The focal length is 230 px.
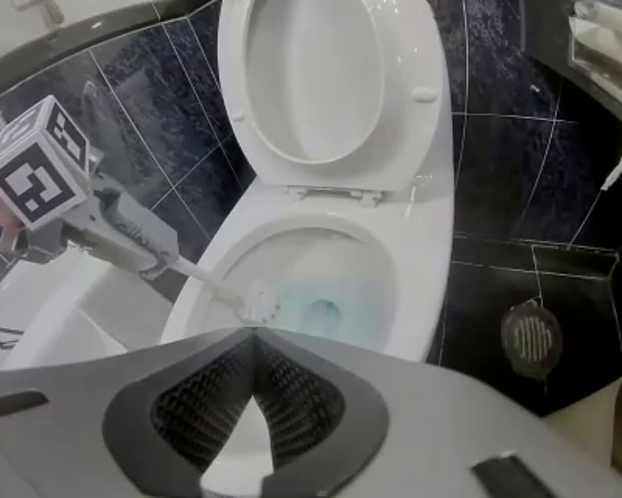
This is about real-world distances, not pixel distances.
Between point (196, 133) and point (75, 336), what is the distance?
640mm

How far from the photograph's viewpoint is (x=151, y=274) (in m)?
0.245

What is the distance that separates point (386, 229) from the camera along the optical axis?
0.376 m

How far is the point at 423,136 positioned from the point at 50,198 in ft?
1.355

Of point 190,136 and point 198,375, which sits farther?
point 190,136

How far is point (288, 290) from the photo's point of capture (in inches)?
21.26

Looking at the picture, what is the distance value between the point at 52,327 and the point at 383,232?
0.738 meters

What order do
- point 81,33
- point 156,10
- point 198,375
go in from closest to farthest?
1. point 198,375
2. point 81,33
3. point 156,10

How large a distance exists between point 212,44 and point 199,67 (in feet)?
0.265

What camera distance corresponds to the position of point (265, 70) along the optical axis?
12.17 inches

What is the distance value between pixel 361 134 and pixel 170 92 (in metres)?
0.516

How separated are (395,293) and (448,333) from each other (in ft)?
1.506

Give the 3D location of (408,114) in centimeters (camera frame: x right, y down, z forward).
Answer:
(13.6, -16.9, 27.8)

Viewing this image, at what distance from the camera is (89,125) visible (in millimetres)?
299

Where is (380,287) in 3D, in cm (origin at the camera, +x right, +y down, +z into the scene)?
(10.8, 6.0, 37.5)

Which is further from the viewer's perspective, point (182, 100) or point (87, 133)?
point (182, 100)

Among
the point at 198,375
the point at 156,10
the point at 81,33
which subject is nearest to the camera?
the point at 198,375

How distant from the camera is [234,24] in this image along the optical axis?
25.6 centimetres

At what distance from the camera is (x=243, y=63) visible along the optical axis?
0.282 meters

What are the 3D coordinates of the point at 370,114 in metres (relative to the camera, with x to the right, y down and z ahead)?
(0.091, -0.183, 0.299)

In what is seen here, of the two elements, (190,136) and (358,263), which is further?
(190,136)

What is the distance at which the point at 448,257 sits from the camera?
1.056 feet

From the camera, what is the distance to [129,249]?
19.7 cm
